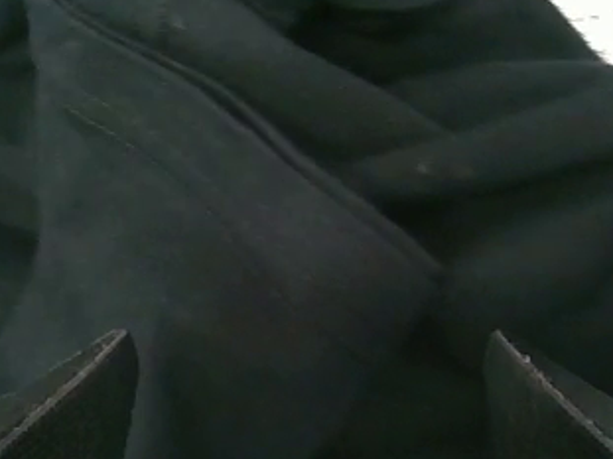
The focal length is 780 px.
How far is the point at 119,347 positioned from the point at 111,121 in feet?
0.167

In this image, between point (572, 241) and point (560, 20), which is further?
point (560, 20)

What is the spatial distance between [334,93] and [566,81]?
4.6cm

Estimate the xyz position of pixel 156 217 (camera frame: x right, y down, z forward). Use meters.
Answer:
(-0.031, -0.002, 0.161)

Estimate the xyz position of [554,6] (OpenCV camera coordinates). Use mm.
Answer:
(57, -51, 177)

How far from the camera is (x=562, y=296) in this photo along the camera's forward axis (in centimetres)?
15.1

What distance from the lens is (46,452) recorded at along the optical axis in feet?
0.337

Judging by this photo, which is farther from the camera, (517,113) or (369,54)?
(369,54)

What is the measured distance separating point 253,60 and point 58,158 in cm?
5.2

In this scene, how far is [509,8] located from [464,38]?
12 mm

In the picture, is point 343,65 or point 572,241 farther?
point 343,65

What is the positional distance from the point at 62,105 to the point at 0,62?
60mm

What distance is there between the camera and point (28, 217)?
231mm

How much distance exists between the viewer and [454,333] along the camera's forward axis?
16.2 centimetres

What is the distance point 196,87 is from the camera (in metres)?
0.155

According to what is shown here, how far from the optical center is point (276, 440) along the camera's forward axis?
160mm

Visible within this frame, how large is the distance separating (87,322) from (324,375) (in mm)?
59

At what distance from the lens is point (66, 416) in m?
0.110

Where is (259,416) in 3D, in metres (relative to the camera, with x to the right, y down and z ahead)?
(-0.010, 0.039, 0.160)

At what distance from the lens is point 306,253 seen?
149mm

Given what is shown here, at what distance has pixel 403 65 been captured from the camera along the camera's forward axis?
0.177 metres
